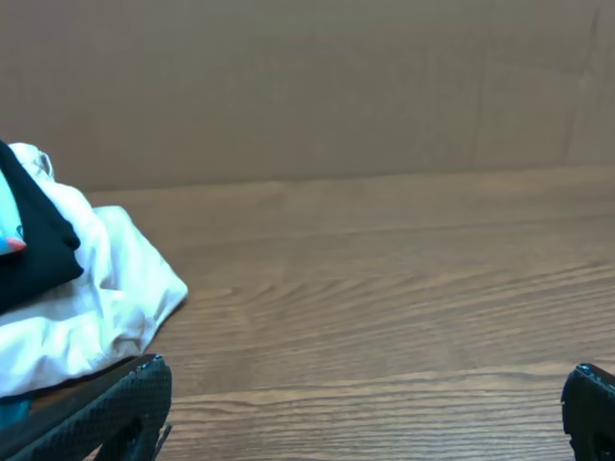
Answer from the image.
| side offset from the gripper to the black garment @ x=3, y=281 | Left: 0.23 m |
| approach-axis distance from the jaw tips to the black garment @ x=3, y=281 | 0.14 m |
